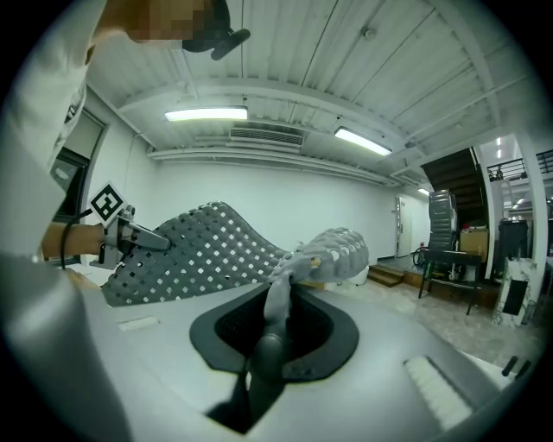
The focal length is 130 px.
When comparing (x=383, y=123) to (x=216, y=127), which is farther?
(x=216, y=127)

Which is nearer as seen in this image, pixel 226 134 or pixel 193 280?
pixel 193 280

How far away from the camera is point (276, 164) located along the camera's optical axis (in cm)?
257.1

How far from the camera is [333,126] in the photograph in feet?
5.728

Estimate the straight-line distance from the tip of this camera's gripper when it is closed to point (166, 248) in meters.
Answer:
0.266

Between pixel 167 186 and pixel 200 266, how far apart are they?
10.096ft

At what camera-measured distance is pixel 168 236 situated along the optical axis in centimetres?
23.9

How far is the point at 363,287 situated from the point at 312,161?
107.07 inches

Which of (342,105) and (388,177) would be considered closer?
(342,105)

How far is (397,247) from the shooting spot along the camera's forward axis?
124.49 inches

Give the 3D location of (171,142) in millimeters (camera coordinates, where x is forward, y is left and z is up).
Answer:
(2067, 2285, 1618)

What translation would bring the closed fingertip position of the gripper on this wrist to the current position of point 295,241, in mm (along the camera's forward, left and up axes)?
(2530, -359, -428)

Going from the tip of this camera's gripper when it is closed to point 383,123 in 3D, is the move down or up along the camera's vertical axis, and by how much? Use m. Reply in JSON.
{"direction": "up", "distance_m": 1.398}

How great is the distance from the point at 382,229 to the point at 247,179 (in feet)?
12.485

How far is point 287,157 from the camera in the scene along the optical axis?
2.228 meters

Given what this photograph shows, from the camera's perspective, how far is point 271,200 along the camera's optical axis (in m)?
2.607

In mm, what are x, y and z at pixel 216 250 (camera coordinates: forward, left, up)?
(283, 145, -77)

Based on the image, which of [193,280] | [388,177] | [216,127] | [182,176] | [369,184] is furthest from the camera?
[369,184]

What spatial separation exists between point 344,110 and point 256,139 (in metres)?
1.370

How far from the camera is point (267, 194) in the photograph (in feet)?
8.527

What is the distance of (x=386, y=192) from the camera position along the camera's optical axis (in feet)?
10.476

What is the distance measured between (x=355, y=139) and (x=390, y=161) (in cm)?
178.0

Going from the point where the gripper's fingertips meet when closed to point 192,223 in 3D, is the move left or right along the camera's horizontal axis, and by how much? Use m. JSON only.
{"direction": "left", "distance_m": 0.199}

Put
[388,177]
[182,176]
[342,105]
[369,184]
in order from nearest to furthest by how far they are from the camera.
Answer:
[342,105] → [182,176] → [388,177] → [369,184]

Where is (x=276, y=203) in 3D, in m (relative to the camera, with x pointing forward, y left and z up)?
(2.621, 0.023, 0.303)

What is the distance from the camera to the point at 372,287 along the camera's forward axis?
2.100 metres

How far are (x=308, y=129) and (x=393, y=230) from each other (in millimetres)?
3844
